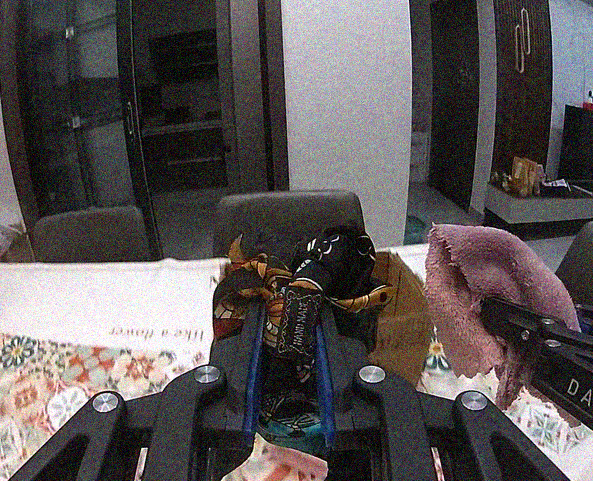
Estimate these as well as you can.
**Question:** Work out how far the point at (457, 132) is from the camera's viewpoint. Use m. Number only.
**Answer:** 2.90

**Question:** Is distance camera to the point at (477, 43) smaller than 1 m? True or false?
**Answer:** False.

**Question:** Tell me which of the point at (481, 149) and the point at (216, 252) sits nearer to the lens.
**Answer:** point at (216, 252)

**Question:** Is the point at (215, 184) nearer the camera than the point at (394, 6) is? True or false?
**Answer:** False.

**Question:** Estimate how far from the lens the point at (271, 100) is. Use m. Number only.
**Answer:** 1.38

